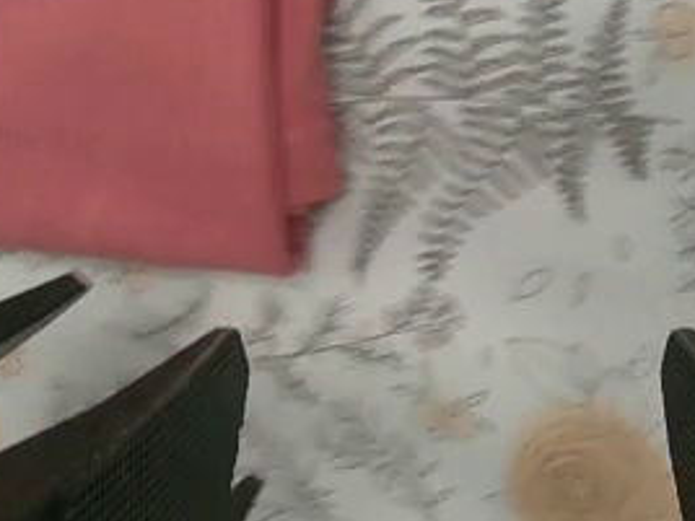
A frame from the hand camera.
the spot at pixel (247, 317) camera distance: 30.7 cm
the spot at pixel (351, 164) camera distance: 28.2 cm
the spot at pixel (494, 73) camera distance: 25.7 cm
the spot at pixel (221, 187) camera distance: 27.6 cm
